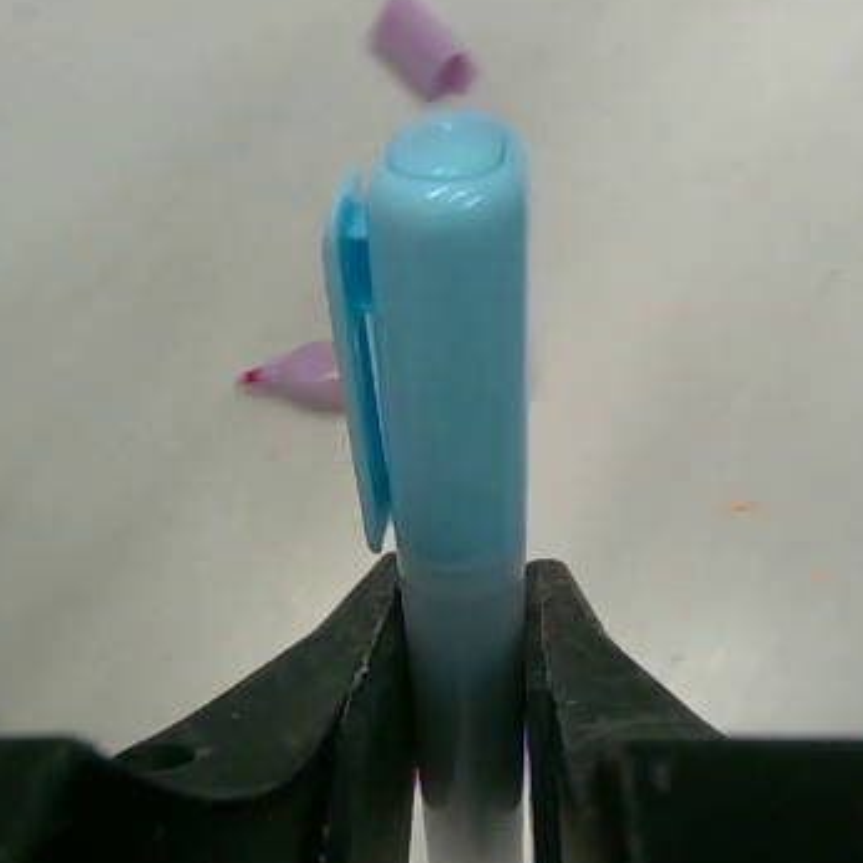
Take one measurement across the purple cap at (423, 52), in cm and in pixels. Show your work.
True span: about 4.5 cm
Endpoints: (383, 12), (462, 92)
Span in the image = sqrt((462 - 383)^2 + (92 - 12)^2) = 112 px
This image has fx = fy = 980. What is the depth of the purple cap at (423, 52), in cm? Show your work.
Depth = focal length * true span / span in the image = 980 * 4.5 / 112 = 39.4 cm
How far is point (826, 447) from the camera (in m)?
0.386
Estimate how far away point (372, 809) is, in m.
0.066
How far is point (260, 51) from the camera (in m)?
0.400
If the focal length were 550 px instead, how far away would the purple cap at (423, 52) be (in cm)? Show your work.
Depth = focal length * true span / span in the image = 550 * 4.5 / 112 = 22.1 cm
